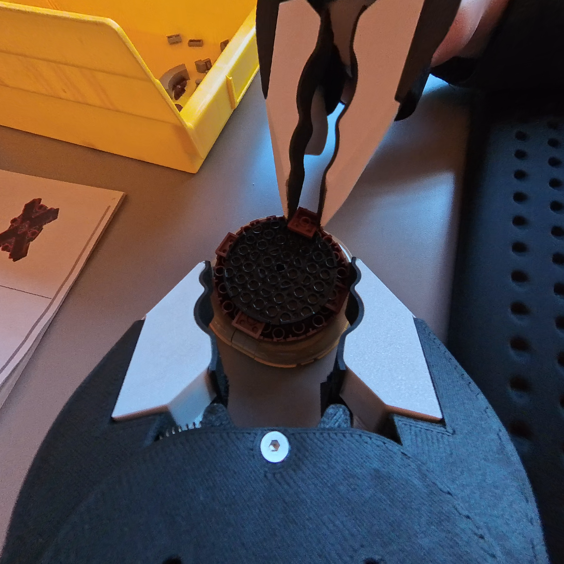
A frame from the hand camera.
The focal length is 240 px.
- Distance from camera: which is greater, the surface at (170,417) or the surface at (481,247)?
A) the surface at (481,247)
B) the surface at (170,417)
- A
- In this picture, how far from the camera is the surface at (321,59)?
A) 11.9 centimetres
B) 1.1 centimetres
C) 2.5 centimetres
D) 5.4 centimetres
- A
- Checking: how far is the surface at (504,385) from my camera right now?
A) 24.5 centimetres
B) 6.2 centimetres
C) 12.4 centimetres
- C
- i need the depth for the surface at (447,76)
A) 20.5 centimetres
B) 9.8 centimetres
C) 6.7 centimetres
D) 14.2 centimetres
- A
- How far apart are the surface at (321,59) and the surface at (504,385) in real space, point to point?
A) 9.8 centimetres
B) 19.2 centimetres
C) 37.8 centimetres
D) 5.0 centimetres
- B
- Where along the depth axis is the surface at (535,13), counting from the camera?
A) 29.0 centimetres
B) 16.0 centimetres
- B
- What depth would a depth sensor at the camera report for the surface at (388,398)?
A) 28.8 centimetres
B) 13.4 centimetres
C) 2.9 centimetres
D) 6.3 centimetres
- D
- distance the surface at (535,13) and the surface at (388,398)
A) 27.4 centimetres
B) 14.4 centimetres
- A
